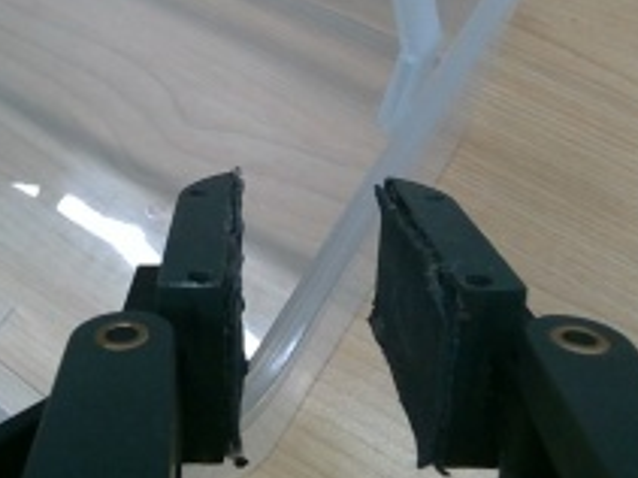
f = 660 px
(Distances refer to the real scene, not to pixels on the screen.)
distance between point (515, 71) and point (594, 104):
1.1 inches
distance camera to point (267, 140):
9.1 inches
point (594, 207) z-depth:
8.7 inches
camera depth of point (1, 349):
7.8 inches
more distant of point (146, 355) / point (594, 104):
point (594, 104)
